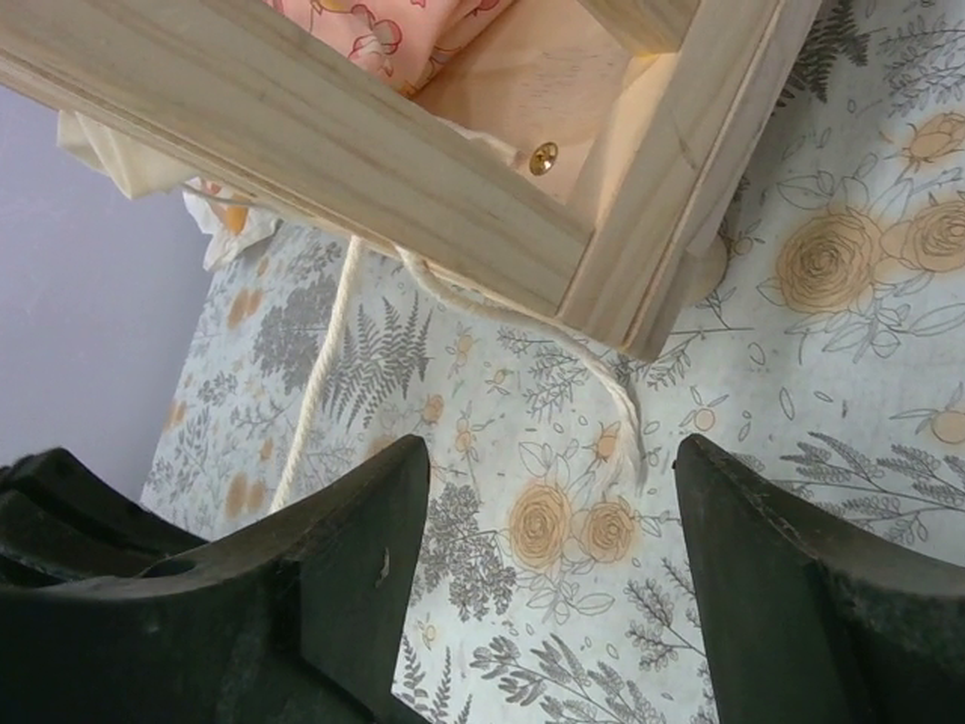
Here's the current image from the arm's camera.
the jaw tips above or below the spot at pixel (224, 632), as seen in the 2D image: above
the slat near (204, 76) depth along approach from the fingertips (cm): 1.7
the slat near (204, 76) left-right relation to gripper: left
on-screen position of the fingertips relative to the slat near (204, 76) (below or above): below
